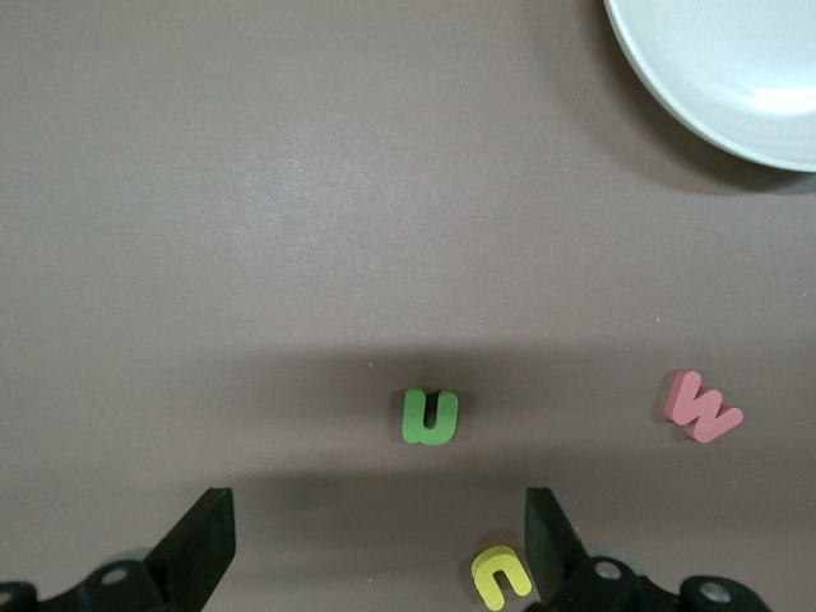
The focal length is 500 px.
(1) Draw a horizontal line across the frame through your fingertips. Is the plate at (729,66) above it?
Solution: Yes.
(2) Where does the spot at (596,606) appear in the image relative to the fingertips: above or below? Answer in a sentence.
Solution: In the image, the spot at (596,606) is below the fingertips.
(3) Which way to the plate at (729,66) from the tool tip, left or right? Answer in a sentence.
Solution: It's right for the plate.
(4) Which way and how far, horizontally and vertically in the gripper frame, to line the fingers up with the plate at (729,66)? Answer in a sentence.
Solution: It's 151 mm right and 166 mm up in the gripper's frame.
